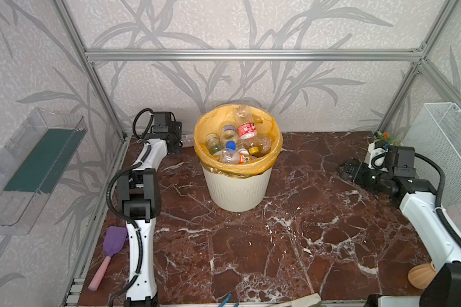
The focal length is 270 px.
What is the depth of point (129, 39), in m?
0.936
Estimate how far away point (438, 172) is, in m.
0.652
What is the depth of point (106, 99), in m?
1.088
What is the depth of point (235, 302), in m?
0.787
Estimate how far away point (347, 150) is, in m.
1.180
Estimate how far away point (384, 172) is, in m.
0.706
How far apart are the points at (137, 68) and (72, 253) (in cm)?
69.1
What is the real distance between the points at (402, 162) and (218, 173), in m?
0.473
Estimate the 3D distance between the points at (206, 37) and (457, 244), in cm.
87.9
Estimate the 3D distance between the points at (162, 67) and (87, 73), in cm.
26.9
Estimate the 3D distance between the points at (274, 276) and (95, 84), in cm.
93.5
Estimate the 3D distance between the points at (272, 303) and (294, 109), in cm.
75.8
